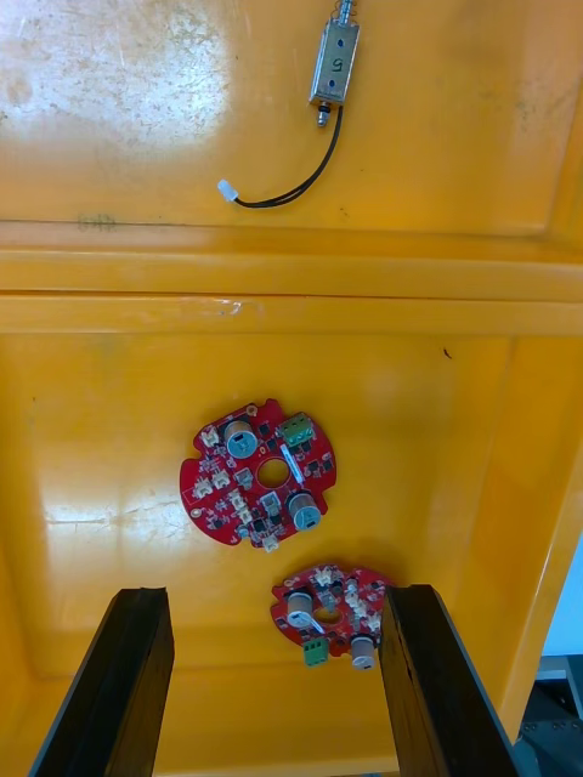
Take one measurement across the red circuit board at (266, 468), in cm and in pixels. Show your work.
True span: about 9.1 cm
Edges: (192, 520), (321, 430)
Span in the image = sqrt((321 - 192)^2 + (520 - 430)^2) = 157 px
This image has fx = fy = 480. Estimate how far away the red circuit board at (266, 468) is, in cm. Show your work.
Depth = focal length * true span / span in the image = 480 * 9.1 / 157 = 27.8 cm
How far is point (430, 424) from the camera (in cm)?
28.5
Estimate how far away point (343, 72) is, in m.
0.200
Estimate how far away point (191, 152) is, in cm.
22.1
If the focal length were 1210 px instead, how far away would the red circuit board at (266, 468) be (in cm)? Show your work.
Depth = focal length * true span / span in the image = 1210 * 9.1 / 157 = 70.1 cm
